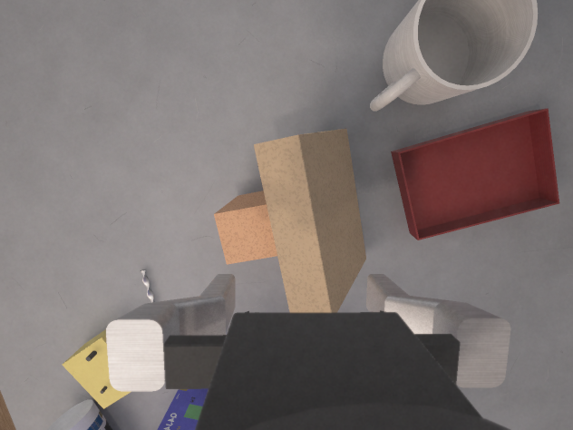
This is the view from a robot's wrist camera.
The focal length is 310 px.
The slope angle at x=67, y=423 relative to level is 90°.
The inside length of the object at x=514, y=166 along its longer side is 13.7 cm.
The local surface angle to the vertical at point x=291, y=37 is 90°.
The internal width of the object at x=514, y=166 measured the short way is 9.1 cm.
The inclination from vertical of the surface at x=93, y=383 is 90°.
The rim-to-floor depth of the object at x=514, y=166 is 2.4 cm.
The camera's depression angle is 76°.
